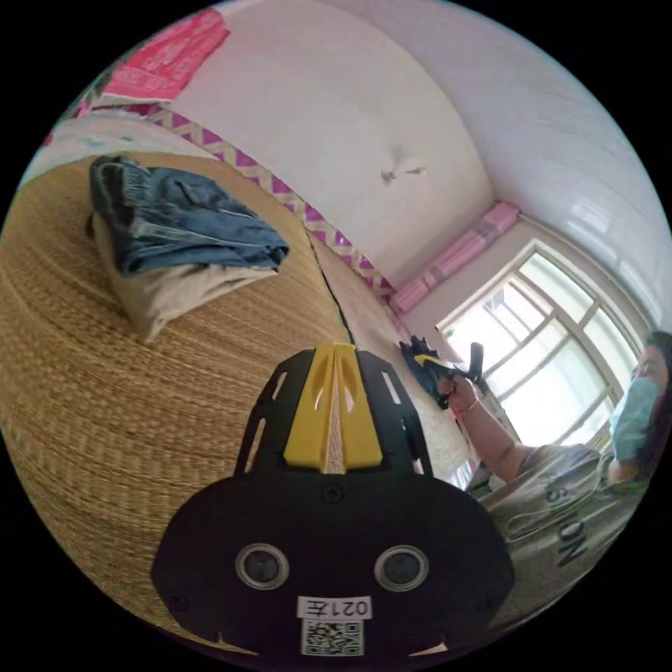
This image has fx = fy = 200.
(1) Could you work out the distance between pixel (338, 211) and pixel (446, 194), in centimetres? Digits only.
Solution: 212.4
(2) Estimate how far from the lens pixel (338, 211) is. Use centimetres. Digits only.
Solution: 284.6
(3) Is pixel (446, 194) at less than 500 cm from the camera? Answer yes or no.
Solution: Yes.
